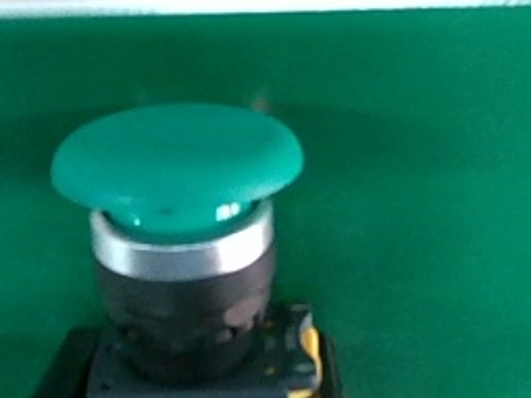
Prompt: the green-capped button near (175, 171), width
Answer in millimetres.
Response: Around 39 mm, I'd say.

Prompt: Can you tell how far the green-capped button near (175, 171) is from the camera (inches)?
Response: That's 4.9 in.

